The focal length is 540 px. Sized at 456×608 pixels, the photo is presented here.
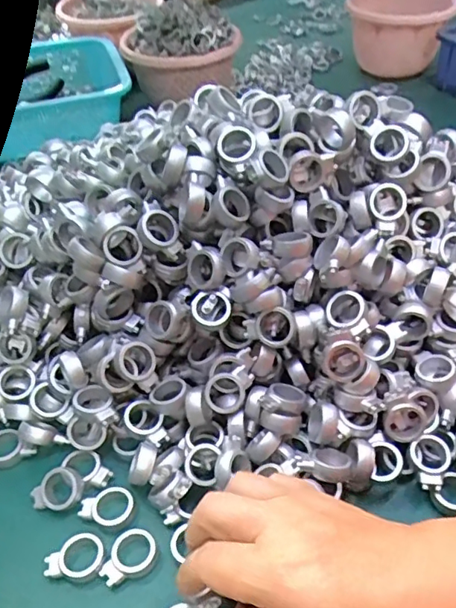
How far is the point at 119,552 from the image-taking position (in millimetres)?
309

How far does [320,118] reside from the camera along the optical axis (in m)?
0.367

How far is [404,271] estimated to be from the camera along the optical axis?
0.357 metres

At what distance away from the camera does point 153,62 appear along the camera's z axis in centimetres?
69.1

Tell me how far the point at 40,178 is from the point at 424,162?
283 millimetres

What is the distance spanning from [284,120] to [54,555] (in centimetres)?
32.5

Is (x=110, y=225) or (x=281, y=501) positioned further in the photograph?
(x=110, y=225)

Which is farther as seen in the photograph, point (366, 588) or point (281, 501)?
point (281, 501)

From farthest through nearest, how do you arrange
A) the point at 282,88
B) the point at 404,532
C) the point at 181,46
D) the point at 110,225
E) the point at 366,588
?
the point at 282,88, the point at 181,46, the point at 110,225, the point at 404,532, the point at 366,588

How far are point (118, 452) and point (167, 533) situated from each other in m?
0.067

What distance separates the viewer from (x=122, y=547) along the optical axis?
312 millimetres

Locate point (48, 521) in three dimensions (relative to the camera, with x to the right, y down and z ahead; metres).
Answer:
(-0.112, 0.136, 0.331)

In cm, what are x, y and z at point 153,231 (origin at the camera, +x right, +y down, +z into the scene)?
(-5.2, -5.0, 38.6)

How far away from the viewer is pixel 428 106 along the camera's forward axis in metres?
0.744

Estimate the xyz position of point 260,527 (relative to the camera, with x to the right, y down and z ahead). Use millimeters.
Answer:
(15, 105, 245)

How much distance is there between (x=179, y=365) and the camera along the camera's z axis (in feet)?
1.252

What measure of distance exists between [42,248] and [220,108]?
0.159 meters

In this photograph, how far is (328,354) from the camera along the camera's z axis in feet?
1.074

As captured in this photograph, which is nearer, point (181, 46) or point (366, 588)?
point (366, 588)

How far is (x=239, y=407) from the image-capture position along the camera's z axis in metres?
0.344

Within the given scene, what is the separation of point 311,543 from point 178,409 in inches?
5.55

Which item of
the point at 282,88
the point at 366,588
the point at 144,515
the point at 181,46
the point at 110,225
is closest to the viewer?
the point at 366,588

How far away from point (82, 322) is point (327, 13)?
0.904m
